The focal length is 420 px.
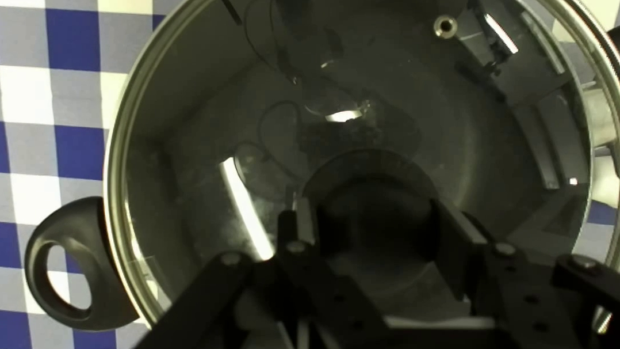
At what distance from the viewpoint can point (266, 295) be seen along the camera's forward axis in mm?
115

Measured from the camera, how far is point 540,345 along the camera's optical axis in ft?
0.278

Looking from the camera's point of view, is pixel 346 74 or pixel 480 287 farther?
pixel 346 74

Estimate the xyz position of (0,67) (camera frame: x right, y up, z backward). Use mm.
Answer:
(-238, 82, -317)

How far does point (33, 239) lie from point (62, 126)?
0.124 meters

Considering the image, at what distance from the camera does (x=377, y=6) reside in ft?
0.625

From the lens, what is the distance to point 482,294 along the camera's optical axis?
12.0 cm

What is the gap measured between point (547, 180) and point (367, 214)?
10.2cm

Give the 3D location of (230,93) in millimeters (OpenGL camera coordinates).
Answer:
(-39, 40, -206)

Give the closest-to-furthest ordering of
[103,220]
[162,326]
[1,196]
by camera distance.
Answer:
1. [162,326]
2. [103,220]
3. [1,196]

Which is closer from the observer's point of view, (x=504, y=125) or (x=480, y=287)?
(x=480, y=287)

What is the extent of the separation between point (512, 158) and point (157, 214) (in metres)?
0.177

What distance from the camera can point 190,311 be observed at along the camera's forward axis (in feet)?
0.315

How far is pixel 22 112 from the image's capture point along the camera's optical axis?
12.77 inches

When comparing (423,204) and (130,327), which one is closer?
(423,204)

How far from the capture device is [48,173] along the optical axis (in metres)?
0.336

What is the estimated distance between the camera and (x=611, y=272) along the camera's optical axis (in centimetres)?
11.9

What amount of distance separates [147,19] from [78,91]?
7.8 cm

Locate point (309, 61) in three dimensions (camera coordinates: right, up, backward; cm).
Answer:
(0.0, 5.3, -20.1)

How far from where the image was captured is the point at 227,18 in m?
0.195

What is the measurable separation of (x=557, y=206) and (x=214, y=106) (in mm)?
171

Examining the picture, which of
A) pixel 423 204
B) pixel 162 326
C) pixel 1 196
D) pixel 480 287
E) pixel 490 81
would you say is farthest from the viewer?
pixel 1 196
